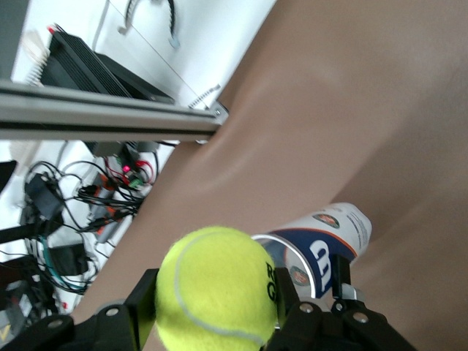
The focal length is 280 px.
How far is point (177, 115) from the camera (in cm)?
40.0
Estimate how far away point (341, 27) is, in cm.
37.1
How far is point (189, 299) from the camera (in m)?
0.125
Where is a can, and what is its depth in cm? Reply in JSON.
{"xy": [301, 246], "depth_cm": 21.7}
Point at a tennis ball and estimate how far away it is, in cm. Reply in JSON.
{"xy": [216, 288], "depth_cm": 12.7}
